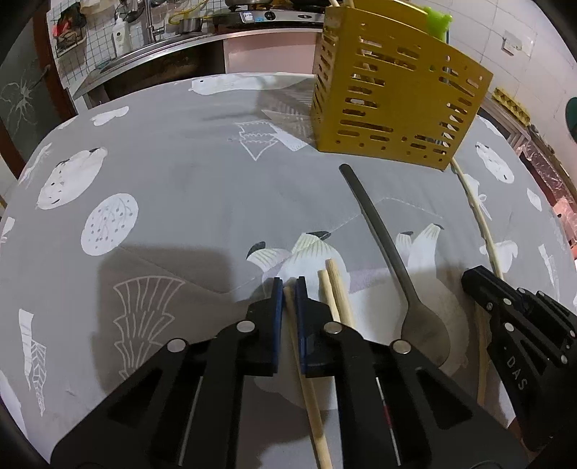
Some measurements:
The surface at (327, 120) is 2.8 cm above the table.
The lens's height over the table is 12.3 cm.
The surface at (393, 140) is 1.9 cm above the table.
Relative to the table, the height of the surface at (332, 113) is 3.5 cm.
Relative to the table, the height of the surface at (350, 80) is 6.8 cm.
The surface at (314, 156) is 0.0 cm above the table.
